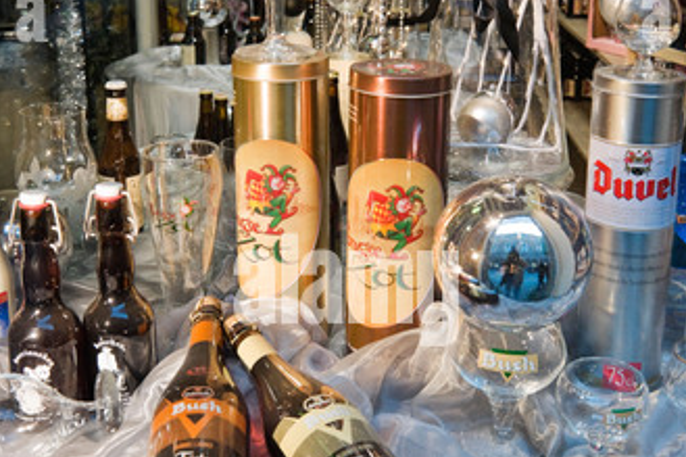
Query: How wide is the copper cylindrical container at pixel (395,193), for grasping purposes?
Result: It's about 0.11 metres across.
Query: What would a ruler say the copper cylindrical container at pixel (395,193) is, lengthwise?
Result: Probably 0.32 metres.
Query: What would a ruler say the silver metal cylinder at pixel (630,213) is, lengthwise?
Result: Somewhere around 0.31 metres.
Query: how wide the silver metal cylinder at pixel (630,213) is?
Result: It measures about 0.09 metres.
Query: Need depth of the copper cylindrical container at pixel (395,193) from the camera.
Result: About 1.75 metres from the camera.
